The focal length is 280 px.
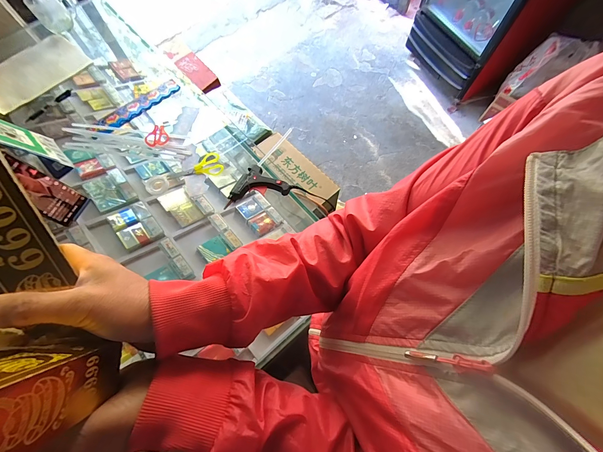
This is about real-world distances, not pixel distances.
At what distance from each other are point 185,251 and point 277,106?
128.1 centimetres

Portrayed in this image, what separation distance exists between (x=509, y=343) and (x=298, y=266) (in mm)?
163

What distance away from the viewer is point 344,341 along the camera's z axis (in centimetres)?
28.8

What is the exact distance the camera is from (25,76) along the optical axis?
721 mm

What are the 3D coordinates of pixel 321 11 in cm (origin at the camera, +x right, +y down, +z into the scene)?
(13.8, -150.5, 195.0)

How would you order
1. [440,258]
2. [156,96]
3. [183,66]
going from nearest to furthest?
[440,258] → [156,96] → [183,66]

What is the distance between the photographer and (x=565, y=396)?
146 millimetres

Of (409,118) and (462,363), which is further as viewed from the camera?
(409,118)

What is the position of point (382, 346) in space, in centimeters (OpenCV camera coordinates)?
(6.9, 10.2, 23.7)

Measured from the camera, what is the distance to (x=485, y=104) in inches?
67.33

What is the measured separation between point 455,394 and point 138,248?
2.232ft

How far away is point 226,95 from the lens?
98.5cm

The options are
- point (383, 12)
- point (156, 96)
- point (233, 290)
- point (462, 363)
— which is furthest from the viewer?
point (383, 12)

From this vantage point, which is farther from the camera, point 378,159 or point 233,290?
point 378,159

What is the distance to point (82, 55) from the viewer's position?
2.397ft

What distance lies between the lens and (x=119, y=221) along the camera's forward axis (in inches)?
26.72

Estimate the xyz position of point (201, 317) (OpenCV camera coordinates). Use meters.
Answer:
(-0.081, 0.074, 0.226)

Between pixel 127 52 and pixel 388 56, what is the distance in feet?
4.99

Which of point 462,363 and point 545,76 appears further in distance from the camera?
point 545,76

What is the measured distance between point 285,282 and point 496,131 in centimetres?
20.6

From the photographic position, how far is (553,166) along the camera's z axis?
150mm

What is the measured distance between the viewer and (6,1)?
2.806ft

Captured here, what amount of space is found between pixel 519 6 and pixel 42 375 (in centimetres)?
237.3
